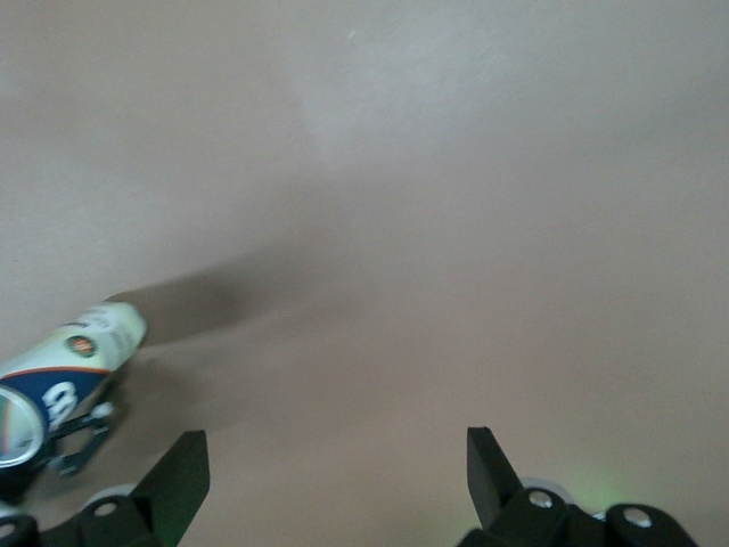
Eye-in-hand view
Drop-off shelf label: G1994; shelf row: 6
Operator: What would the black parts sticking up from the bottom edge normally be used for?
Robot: Grasping and holding objects
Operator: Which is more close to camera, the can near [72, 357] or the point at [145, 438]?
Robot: It looks like the can near [72, 357] is nearer.
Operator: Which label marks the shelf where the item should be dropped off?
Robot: It should go to the shelf labelled G1994.
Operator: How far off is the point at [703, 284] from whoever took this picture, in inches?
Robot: 22.0in.
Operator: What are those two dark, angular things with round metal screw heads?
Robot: Gripper fingers
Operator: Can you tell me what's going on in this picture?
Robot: A pale and navy cylindrical object with a printed label lies at the left edge of a plain, light beige-grey surface, with two black gripper fingers poking in from the bottom.
